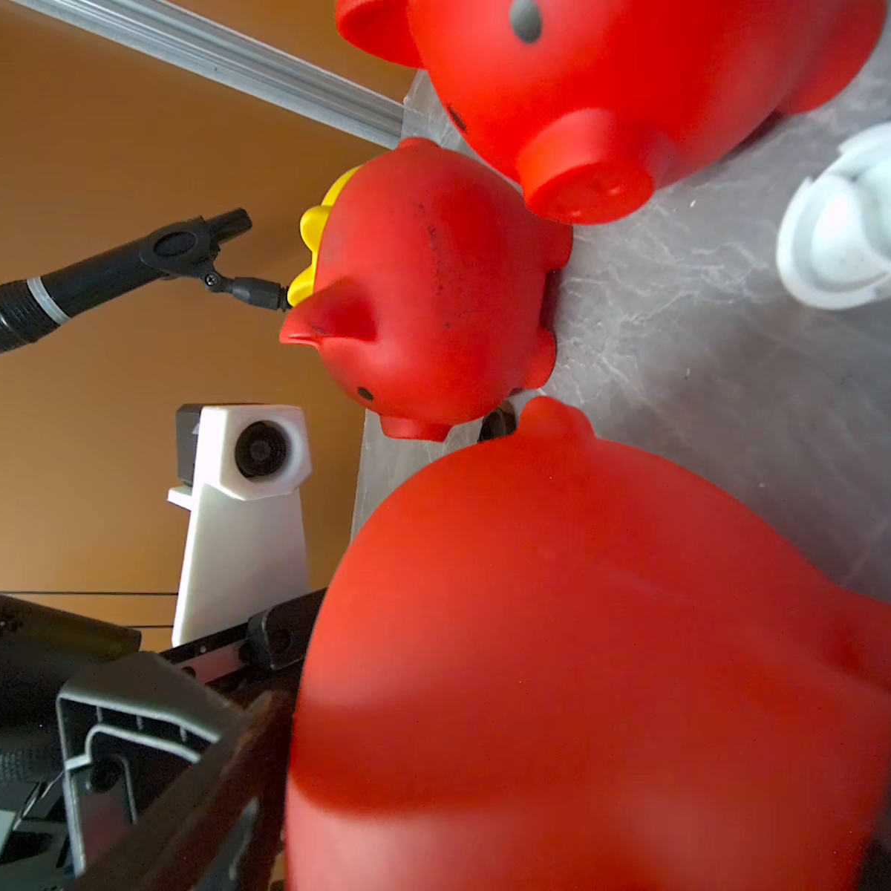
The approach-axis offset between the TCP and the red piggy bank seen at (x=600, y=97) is 5.8 cm.
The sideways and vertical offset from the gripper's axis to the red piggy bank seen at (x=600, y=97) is 2.0 cm to the right and 10.0 cm up.
